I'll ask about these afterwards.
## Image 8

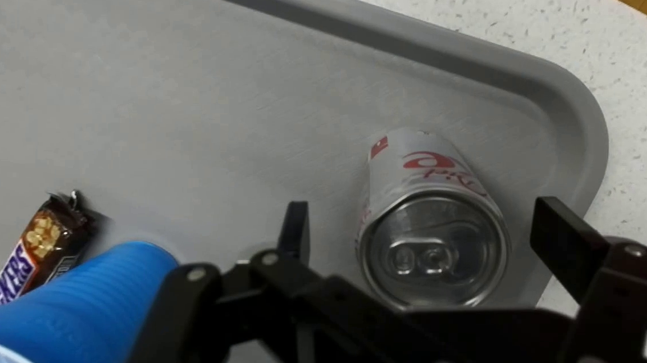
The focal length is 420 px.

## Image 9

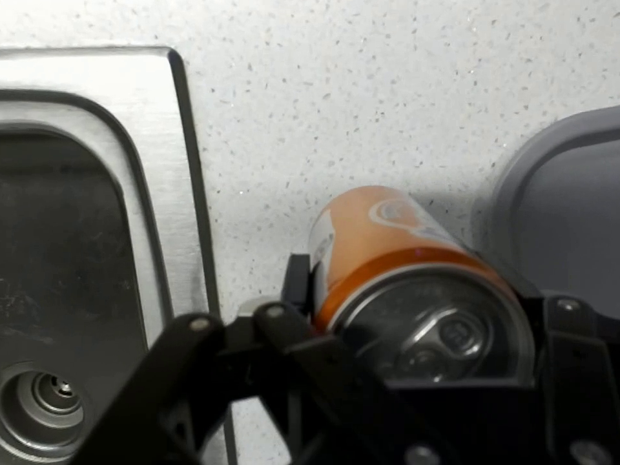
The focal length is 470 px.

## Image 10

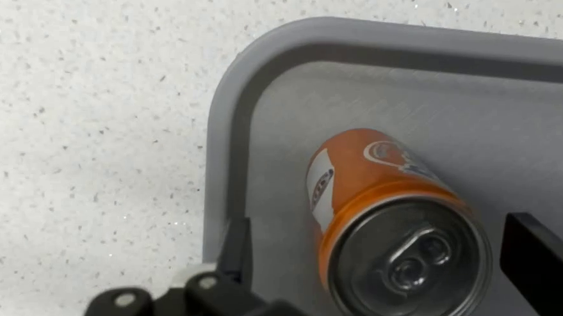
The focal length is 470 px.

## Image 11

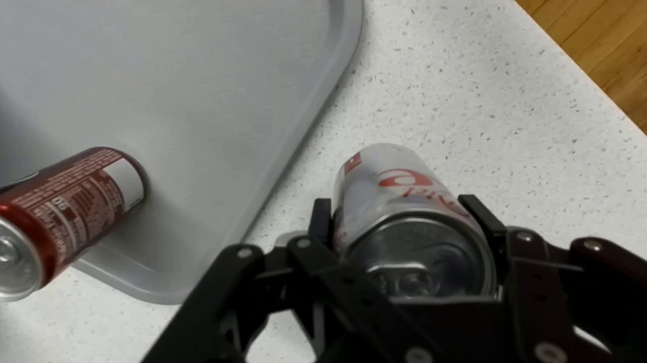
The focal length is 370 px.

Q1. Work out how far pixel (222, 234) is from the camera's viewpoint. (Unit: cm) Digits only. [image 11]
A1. 29.4

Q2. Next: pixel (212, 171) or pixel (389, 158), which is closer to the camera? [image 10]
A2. pixel (389, 158)

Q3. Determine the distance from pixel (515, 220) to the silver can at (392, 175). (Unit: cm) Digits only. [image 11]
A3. 16.5

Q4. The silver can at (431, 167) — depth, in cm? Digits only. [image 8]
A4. 15.6

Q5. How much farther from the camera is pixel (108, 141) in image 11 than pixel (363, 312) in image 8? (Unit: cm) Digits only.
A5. 18.7

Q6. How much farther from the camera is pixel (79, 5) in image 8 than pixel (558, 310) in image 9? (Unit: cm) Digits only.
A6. 12.1

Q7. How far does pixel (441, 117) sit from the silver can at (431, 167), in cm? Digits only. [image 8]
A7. 8.9

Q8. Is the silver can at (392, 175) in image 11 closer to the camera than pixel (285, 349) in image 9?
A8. no

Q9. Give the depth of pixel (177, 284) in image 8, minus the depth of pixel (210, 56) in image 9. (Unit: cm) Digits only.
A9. -14.8

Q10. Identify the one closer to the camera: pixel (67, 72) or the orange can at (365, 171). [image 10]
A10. orange can at (365, 171)

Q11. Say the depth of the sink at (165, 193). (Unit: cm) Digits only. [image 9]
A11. 27.2

